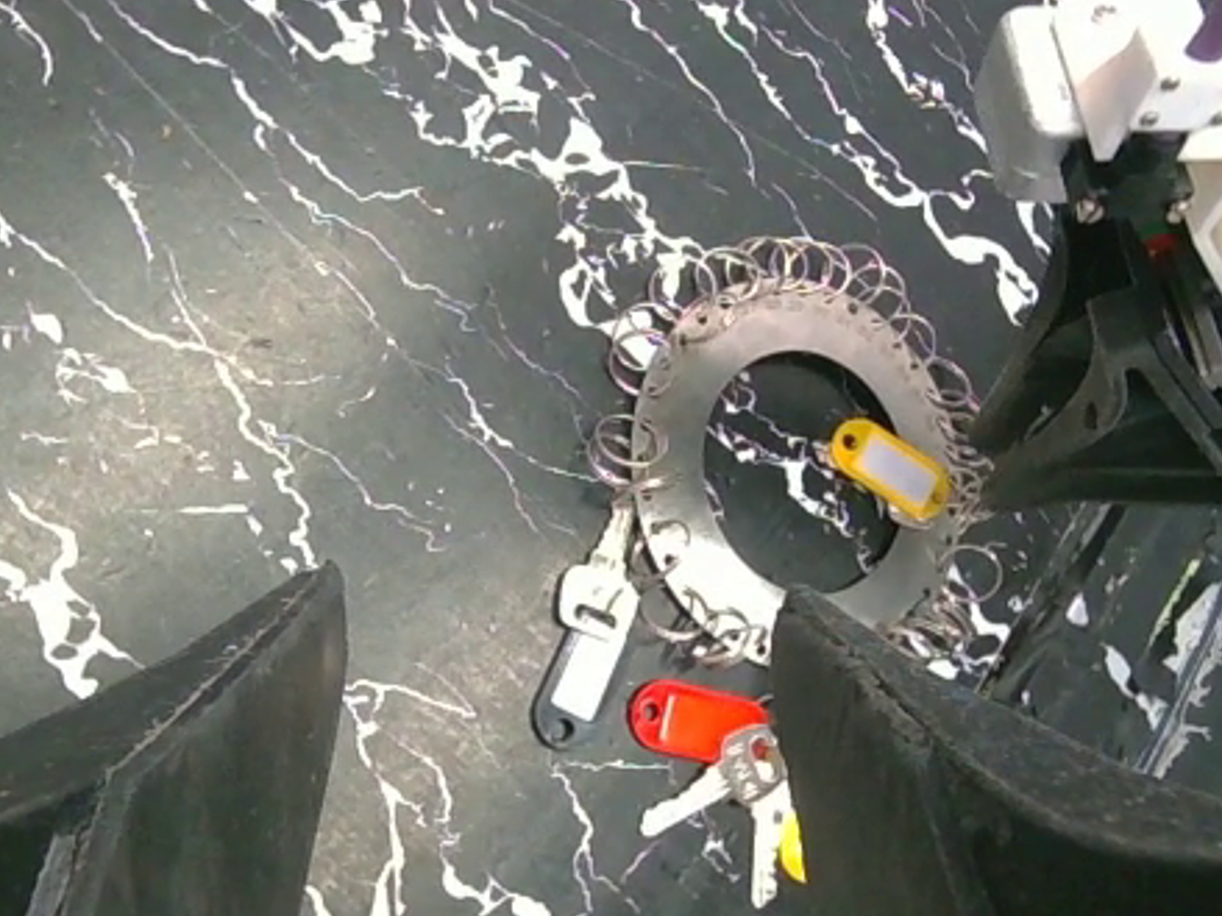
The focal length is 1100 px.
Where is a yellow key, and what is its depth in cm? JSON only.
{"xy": [872, 458], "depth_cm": 39.2}
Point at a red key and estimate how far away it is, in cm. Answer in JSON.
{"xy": [675, 719], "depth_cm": 34.5}
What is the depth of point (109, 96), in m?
0.313
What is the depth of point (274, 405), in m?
0.316
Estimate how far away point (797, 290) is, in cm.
39.2
